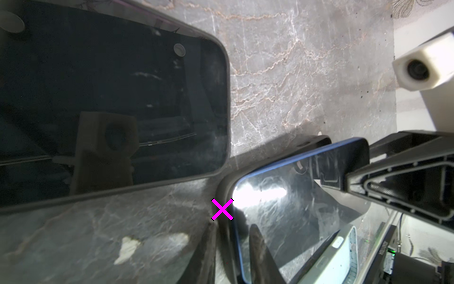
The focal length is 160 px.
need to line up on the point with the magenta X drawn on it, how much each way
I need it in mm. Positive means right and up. -5, +11
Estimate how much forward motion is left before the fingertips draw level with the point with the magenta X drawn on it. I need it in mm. 6
